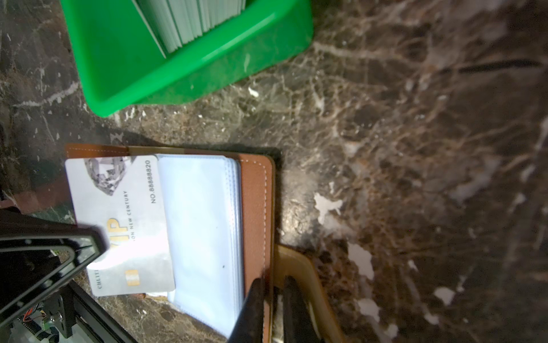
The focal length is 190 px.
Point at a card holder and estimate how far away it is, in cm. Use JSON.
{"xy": [200, 180], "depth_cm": 9.7}
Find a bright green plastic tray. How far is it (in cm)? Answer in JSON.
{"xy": [126, 73], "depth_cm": 8.7}
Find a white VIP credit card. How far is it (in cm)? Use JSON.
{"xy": [115, 185], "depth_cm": 11.0}
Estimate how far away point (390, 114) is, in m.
0.068
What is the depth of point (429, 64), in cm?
6.1
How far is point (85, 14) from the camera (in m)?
0.078
